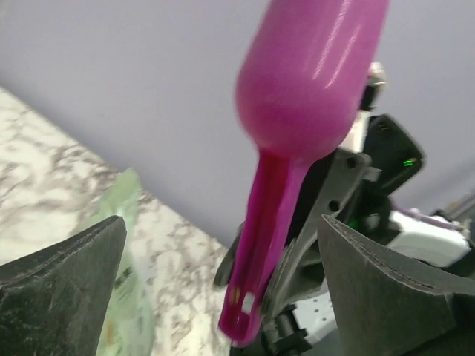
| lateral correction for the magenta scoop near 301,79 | right |
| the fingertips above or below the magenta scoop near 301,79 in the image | below |
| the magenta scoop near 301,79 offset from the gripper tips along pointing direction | 0.035 m |
